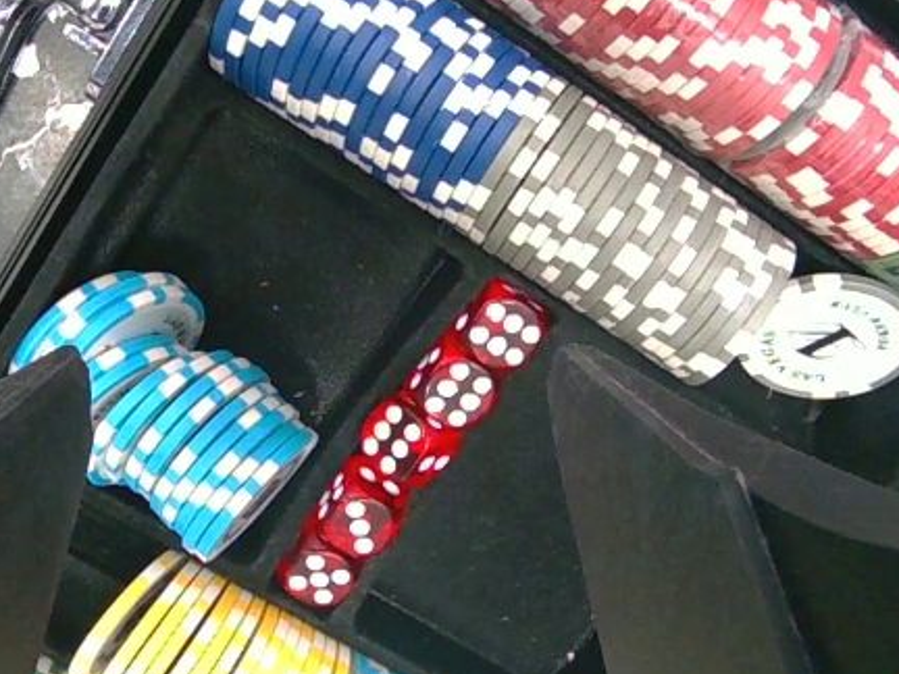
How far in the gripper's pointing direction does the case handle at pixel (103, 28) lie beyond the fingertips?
Looks like 73 mm.
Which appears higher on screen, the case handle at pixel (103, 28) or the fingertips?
In the picture, the case handle at pixel (103, 28) appears higher than the fingertips.
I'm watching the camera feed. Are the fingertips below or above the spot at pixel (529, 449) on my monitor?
In the image, the fingertips are above the spot at pixel (529, 449).
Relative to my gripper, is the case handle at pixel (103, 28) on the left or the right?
From what I can see, left.
